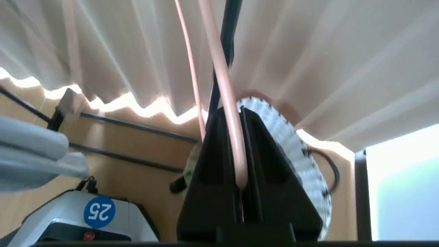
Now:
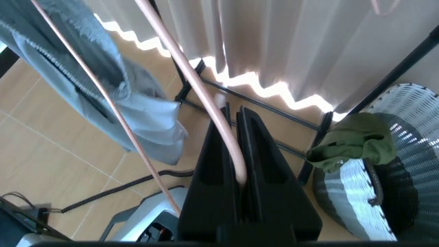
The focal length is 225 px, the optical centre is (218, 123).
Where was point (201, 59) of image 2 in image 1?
[67, 88]
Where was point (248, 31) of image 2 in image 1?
[99, 58]
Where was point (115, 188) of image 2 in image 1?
out of view
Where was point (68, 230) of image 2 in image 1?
out of view
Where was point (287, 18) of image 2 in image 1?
[129, 44]
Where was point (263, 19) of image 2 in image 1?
[108, 46]
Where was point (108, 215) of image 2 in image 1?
out of view
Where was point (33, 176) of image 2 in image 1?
out of view
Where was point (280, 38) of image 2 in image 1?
[134, 63]
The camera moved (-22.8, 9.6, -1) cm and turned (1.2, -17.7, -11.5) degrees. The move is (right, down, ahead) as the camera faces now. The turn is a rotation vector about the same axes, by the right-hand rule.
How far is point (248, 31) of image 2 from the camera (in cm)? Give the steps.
In image 1: (99, 58)
Lens distortion: small
Corrected for the turn = (99, 58) rotated by (-1.2, 17.7, 11.5) degrees = (190, 55)
Disparity in x = 190 - 248 = -58 px
Pixels from centre = 190 - 218 = -28 px
Depth = (focal length * move right - pixels from centre * move ahead) / disparity = (225 * (-22.8) - (-28) * (-1)) / (-58) = (-5130 - 28) / (-58) = -5158 / (-58) = 88.9 cm
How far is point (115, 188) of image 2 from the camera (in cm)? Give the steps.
In image 1: out of view, so can't triangulate
Depth by eye ≈ 105.5 cm
